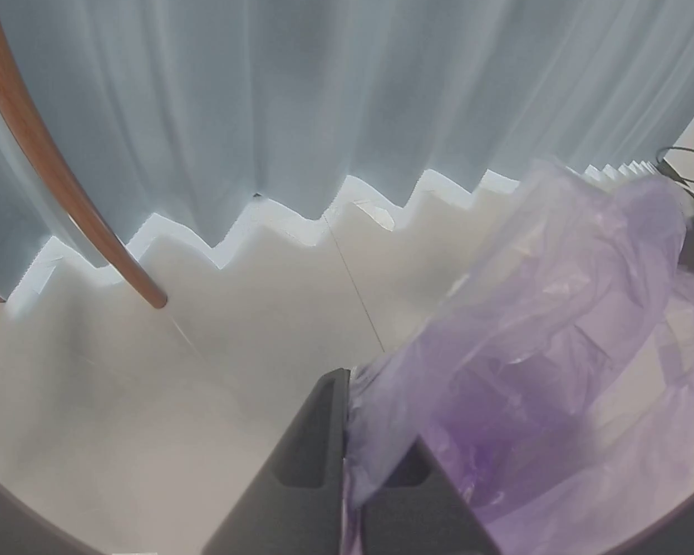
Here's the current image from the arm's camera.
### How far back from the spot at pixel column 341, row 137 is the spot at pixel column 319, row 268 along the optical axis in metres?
0.110m.

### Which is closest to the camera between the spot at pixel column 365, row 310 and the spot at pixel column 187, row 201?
The spot at pixel column 187, row 201.

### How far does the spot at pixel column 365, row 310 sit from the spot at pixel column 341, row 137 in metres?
0.275m.

